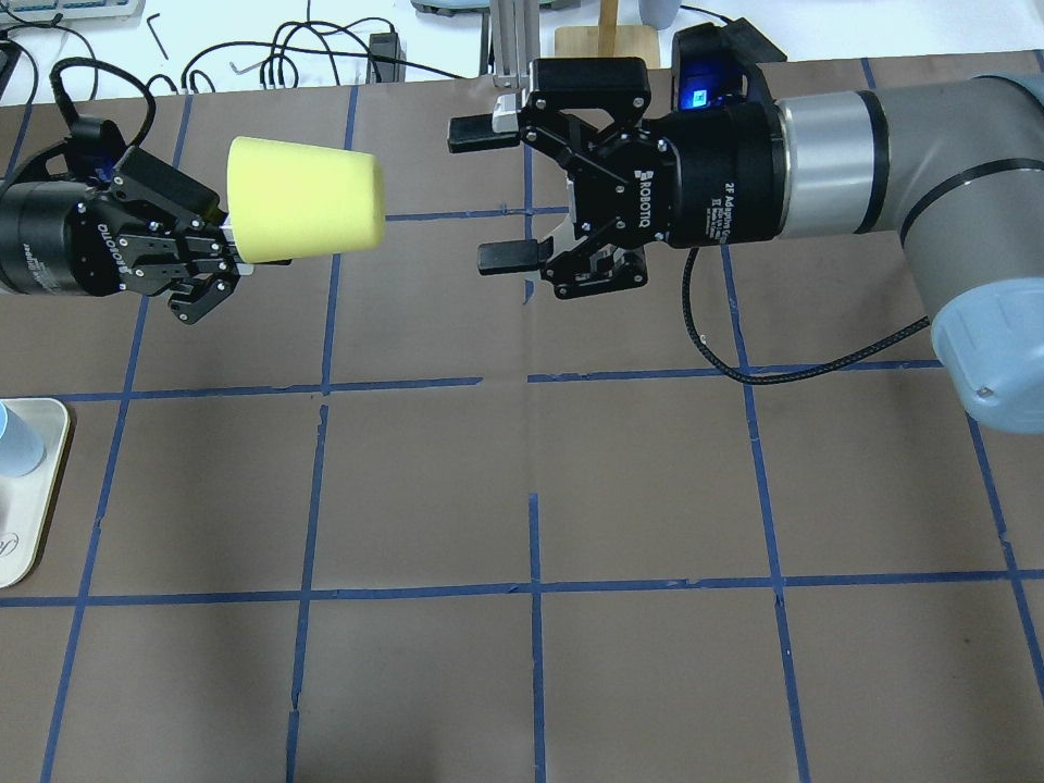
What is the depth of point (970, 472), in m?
0.81
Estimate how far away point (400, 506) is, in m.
0.83
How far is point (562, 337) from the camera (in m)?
0.90
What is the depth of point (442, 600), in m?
0.78
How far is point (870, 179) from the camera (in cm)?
38.4
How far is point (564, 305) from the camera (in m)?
0.92
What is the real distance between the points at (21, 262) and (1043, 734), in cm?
92.6
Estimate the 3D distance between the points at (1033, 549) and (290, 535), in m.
0.77
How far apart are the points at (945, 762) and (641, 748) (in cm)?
27.9
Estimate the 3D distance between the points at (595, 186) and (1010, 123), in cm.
20.2
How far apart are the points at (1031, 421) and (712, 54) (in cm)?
25.7
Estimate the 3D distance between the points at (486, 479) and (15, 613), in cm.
51.5
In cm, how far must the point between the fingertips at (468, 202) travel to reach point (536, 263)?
5.7
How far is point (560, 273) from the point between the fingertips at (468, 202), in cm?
7.2
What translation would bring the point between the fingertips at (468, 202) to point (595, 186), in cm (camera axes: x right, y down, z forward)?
7.1, -0.1, -3.2
